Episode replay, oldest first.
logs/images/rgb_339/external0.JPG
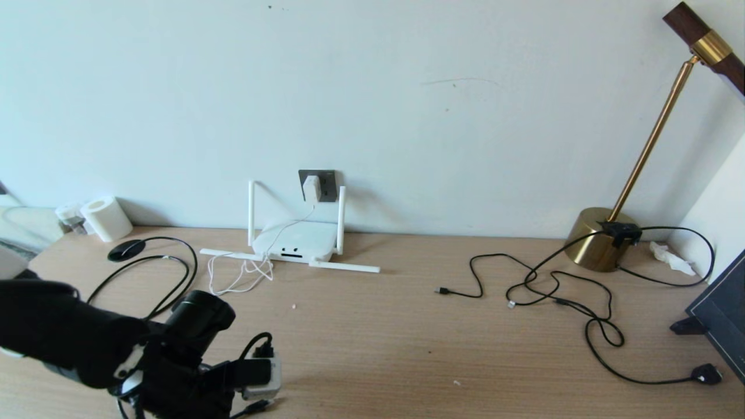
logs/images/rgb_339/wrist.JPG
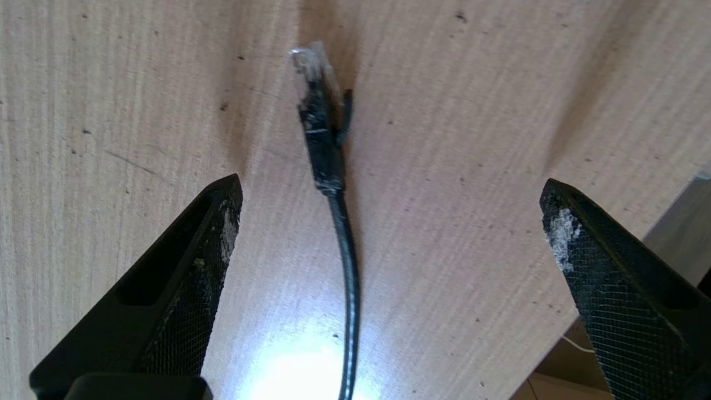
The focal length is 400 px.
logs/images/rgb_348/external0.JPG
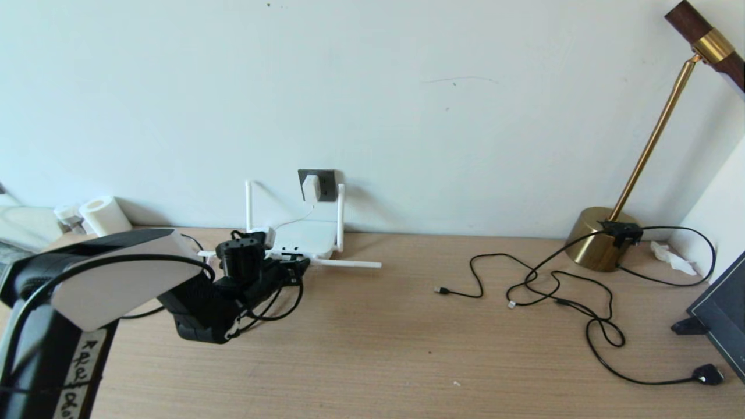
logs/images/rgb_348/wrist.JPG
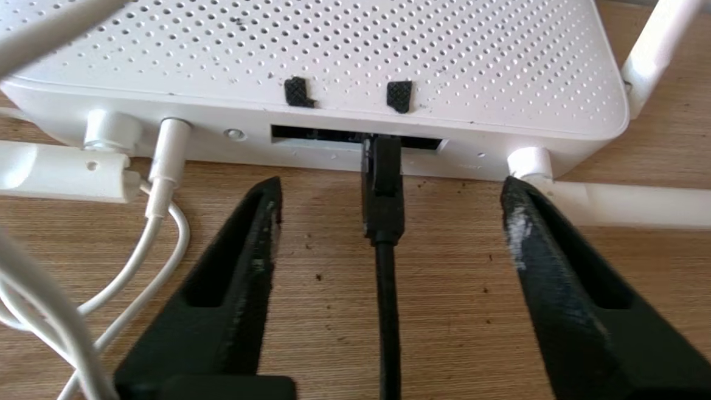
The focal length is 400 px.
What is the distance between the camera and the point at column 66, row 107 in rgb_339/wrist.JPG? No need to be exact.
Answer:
113 millimeters
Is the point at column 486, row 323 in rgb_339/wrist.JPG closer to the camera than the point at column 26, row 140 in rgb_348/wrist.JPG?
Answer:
no
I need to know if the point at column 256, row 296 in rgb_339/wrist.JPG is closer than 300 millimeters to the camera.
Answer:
yes
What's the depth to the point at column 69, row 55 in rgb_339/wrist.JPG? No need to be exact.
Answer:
105 millimeters
